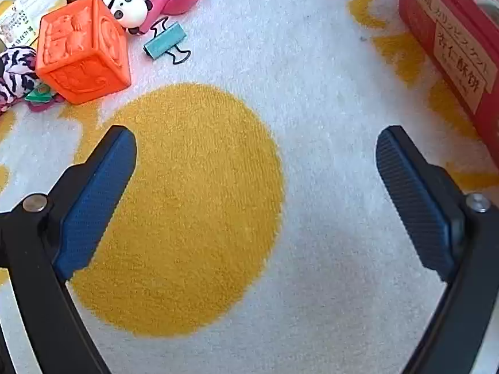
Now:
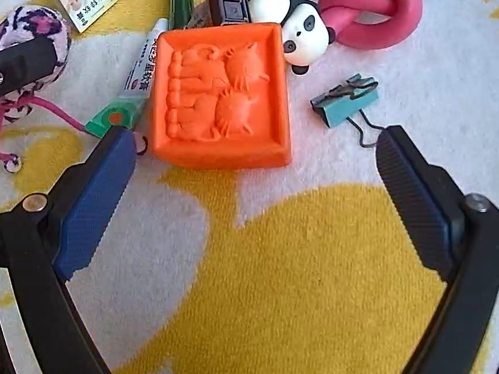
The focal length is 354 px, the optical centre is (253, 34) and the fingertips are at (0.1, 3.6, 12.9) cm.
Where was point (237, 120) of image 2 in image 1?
[76, 44]
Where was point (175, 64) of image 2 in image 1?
[48, 29]
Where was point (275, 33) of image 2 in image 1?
out of view
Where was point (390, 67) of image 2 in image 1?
[200, 19]
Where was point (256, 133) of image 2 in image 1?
[85, 48]
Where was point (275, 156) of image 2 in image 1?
[107, 69]
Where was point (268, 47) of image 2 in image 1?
[92, 6]
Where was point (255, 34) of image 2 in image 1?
[85, 2]
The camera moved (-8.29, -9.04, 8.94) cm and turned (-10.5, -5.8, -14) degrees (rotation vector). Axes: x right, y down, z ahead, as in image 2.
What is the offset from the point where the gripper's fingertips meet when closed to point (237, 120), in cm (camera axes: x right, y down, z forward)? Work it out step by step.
Match in image 1: (76, 44)
Lens distortion: large, but it mostly cancels out here
Corrected for the turn = (76, 44) rotated by (10.5, 5.8, 14) degrees = (126, -58)
Parallax in y = -58 - 120 = -178 px
Pixels from centre = -58 - 34 = -92 px
Depth = (focal length * move down - pixels from centre * move ahead) / parallax = (354 * (-9.04) - (-92) * 8.94) / (-178) = (-3200.16 - (-822.48)) / (-178) = -2377.68 / (-178) = 13.4 cm
Right of the camera = (x - centre x) * depth / focal length = (237 - 253) * 13.4 / 354 = -0.6 cm
Down from the camera = (y - centre y) * depth / focal length = (120 - 34) * 13.4 / 354 = 3.3 cm
From the fingertips = (right, down, depth) - fingertips = (-0.6, 3.3, 13.4) - (0.1, 3.6, 12.9) = (-0.7, -0.3, 0.5) cm
Between the fingers? maybe
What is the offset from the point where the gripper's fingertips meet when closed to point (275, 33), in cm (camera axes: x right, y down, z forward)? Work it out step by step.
Match in image 1: out of view, so can't triangulate
Estimated depth ≈ 14.0 cm
Right of the camera = (x - centre x) * depth / focal length = (275 - 253) * 14.0 / 354 = 0.9 cm
Down from the camera = (y - centre y) * depth / focal length = (33 - 34) * 14.0 / 354 = 0.0 cm
From the fingertips = (right, down, depth) - fingertips = (0.9, 0.0, 14.0) - (0.1, 3.6, 12.9) = (0.8, -3.6, 1.1) cm
Between the fingers? no
